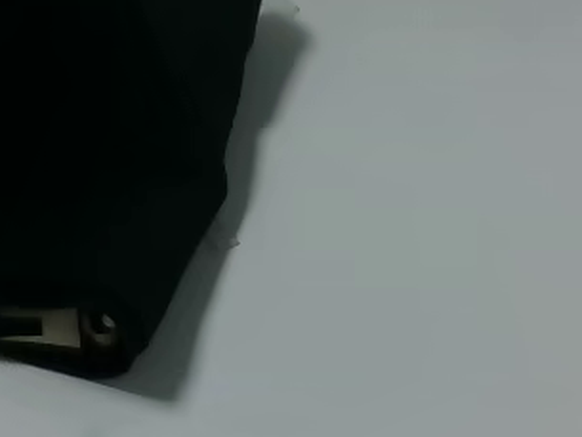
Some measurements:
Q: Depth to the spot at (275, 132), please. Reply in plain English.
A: Looks like 52.4 cm.
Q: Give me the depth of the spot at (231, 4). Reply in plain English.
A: 49.5 cm or so.
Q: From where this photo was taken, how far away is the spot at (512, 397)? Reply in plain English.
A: That's 44.1 cm.
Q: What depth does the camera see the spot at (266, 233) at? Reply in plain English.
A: Looks like 48.5 cm.
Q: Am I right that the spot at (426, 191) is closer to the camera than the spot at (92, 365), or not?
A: no
